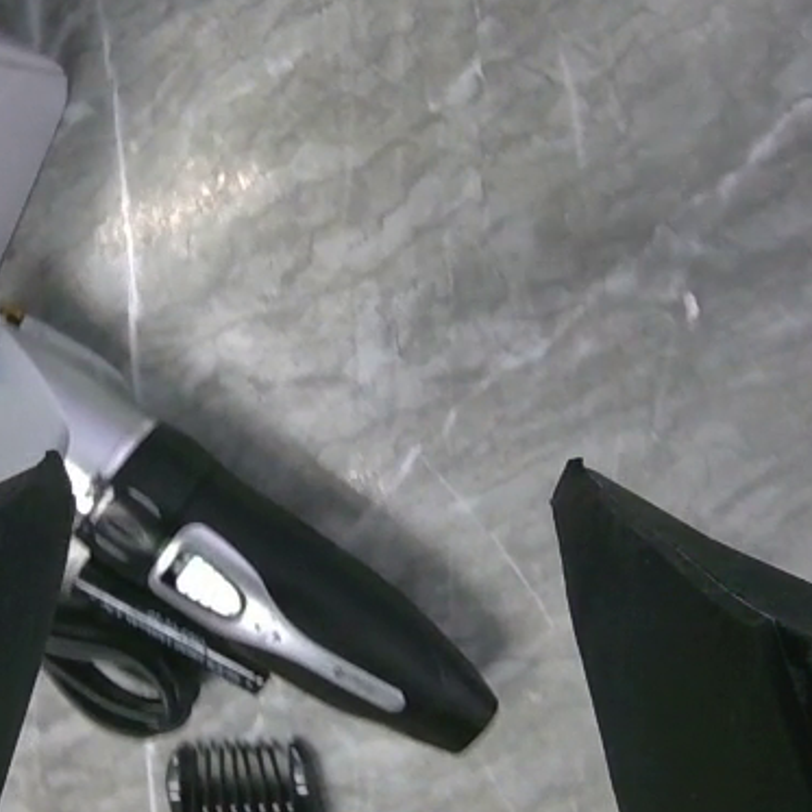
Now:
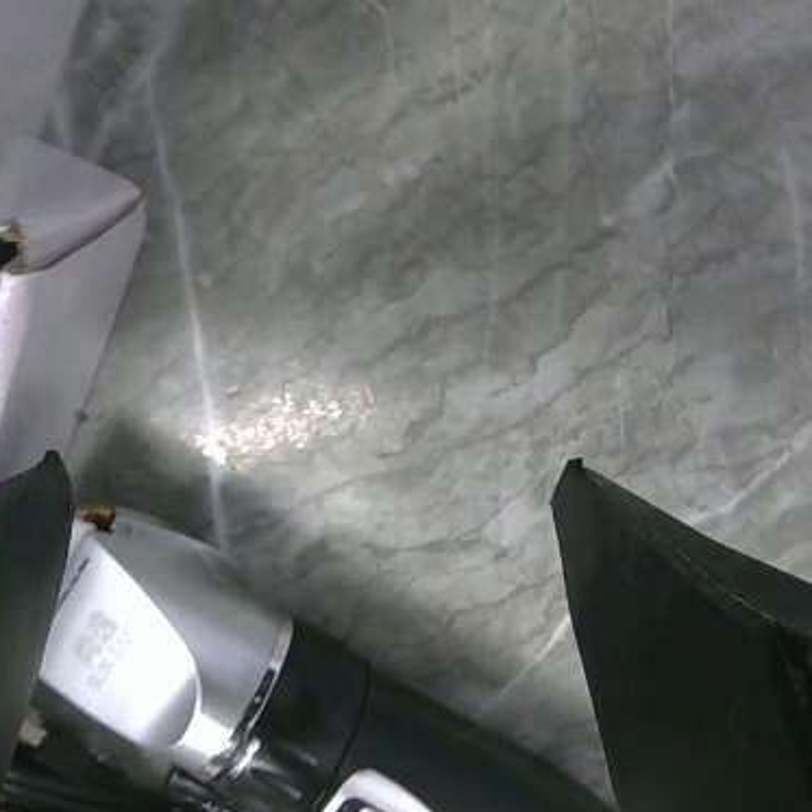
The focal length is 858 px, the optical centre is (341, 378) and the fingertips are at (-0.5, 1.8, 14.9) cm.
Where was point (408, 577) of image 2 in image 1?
[282, 410]
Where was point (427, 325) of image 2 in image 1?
[299, 188]
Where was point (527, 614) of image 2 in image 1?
[380, 448]
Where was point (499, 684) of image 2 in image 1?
[358, 514]
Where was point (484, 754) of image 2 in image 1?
[324, 553]
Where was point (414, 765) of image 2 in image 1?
[248, 537]
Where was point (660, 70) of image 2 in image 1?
out of view
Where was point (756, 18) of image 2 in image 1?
out of view
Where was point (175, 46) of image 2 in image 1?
out of view
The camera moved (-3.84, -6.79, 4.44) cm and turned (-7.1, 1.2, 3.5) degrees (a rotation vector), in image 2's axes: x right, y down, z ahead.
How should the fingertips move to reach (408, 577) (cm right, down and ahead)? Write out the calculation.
In image 1: (282, 410)
Lens distortion: small
Corrected for the turn = (282, 410) rotated by (7.1, -1.2, -3.5) degrees = (263, 308)
Shift in y = 308 - 577 = -269 px
Pixels from centre = 308 - 378 = -70 px
Depth = (focal length * move down - pixels from centre * move ahead) / shift = (858 * (-6.79) - (-70) * 4.44) / (-269) = (-5825.82 - (-310.8)) / (-269) = -5515.02 / (-269) = 20.5 cm
Right of the camera = (x - centre x) * depth / focal length = (408 - 341) * 20.5 / 858 = 1.6 cm
Down from the camera = (y - centre y) * depth / focal length = (577 - 378) * 20.5 / 858 = 4.8 cm
From the fingertips = (right, down, depth) - fingertips = (1.6, 4.8, 20.5) - (-0.5, 1.8, 14.9) = (2.1, 3.0, 5.6) cm
Between the fingers? no
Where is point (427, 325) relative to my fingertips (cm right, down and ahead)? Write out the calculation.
In image 1: (299, 188)
Lens distortion: small
Corrected for the turn = (299, 188) rotated by (7.1, -1.2, -3.5) degrees = (264, 76)
Shift in y = 76 - 325 = -249 px
Pixels from centre = 76 - 378 = -302 px
Depth = (focal length * move down - pixels from centre * move ahead) / shift = (858 * (-6.79) - (-302) * 4.44) / (-249) = (-5825.82 - (-1340.88)) / (-249) = -4484.94 / (-249) = 18.0 cm
Right of the camera = (x - centre x) * depth / focal length = (427 - 341) * 18.0 / 858 = 1.8 cm
Down from the camera = (y - centre y) * depth / focal length = (325 - 378) * 18.0 / 858 = -1.1 cm
From the fingertips = (right, down, depth) - fingertips = (1.8, -1.1, 18.0) - (-0.5, 1.8, 14.9) = (2.3, -2.9, 3.1) cm
Between the fingers? no
